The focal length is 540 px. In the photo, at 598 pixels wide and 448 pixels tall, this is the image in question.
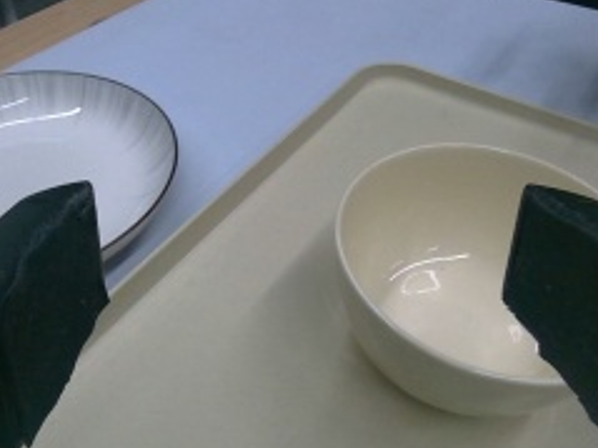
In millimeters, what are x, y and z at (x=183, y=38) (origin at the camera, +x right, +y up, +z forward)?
(-96, 154, 450)

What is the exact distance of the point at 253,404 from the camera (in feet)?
0.72

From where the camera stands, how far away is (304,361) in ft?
0.77

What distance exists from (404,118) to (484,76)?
96 mm

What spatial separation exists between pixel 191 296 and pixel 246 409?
0.209ft

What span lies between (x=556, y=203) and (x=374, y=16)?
431 millimetres

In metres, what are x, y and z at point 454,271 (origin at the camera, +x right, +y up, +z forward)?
(0.078, -0.024, 0.278)

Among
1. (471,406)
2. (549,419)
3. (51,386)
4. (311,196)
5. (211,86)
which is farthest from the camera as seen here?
(211,86)

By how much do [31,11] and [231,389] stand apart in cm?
203.0

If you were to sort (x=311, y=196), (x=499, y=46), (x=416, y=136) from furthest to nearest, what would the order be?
(x=499, y=46) > (x=416, y=136) > (x=311, y=196)

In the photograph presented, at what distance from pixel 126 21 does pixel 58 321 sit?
455 mm

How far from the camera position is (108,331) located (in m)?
0.24

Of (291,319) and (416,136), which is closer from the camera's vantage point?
(291,319)

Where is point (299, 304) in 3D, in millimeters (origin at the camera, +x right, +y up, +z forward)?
(0, -38, 258)

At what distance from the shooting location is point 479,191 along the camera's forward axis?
0.26 metres

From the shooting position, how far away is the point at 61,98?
33.9 cm

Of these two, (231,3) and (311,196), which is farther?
(231,3)

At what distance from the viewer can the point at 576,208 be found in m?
0.09

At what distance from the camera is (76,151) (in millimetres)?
326

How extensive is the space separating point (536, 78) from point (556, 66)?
0.03m

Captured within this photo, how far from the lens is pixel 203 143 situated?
0.35m

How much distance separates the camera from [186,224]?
10.83 inches

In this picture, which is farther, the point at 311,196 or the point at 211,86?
the point at 211,86
